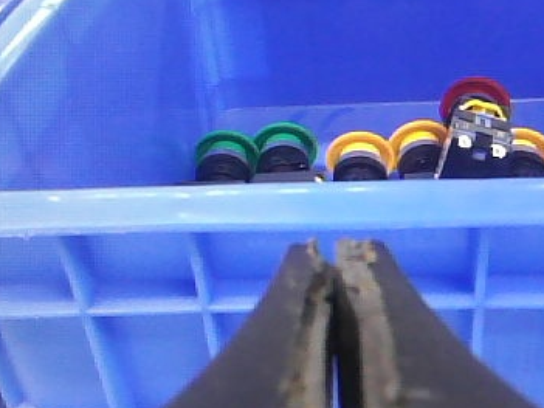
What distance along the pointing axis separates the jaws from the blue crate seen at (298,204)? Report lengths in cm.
5.6 centimeters
